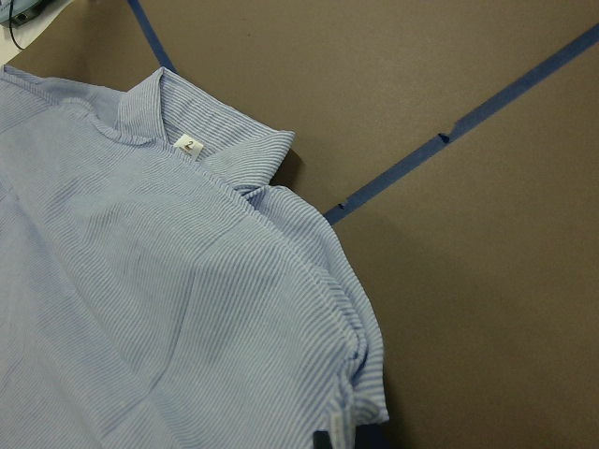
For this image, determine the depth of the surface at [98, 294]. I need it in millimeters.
Roughly 284 mm from the viewpoint.
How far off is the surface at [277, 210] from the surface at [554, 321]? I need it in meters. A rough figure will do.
It's about 0.15 m.
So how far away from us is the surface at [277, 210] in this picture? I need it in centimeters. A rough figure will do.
Depth: 26 cm.
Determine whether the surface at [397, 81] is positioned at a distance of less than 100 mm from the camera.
No.
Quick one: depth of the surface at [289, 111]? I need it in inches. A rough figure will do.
The depth is 12 in.
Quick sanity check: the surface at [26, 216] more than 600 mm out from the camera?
No.
